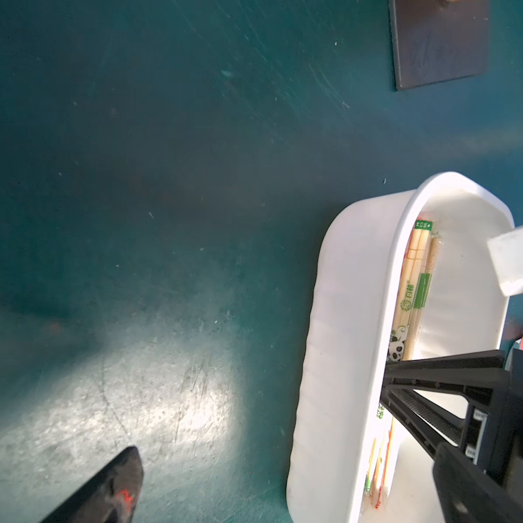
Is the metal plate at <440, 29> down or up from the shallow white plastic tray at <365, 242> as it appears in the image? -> up
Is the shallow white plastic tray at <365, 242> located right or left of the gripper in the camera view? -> right
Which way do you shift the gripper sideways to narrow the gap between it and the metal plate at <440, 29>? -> right
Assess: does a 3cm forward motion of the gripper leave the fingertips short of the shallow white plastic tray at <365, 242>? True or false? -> true
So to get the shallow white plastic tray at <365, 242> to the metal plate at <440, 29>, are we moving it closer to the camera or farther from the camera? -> farther
